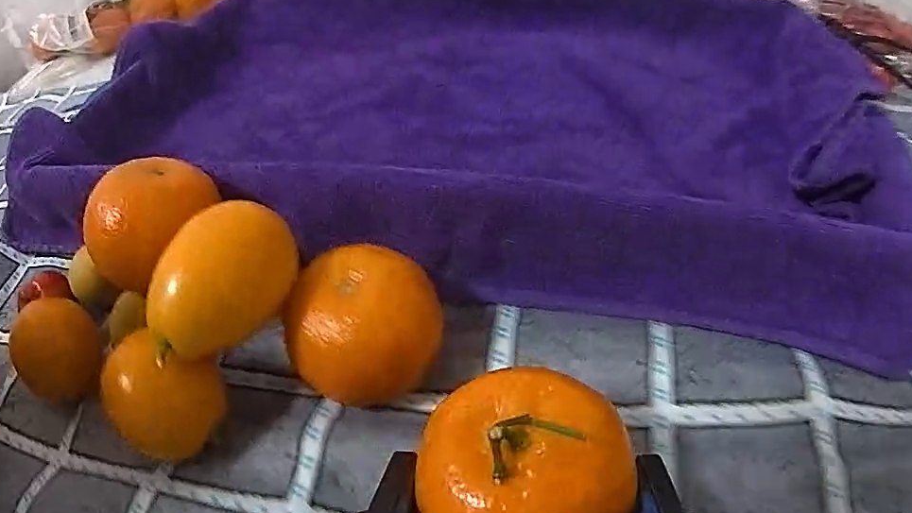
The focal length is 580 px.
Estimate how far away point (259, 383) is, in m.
0.147
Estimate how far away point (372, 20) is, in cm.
28.8
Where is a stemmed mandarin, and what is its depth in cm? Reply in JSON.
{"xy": [523, 478], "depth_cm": 9.0}
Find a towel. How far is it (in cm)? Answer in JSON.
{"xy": [516, 133], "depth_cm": 21.9}
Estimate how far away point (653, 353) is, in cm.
15.5
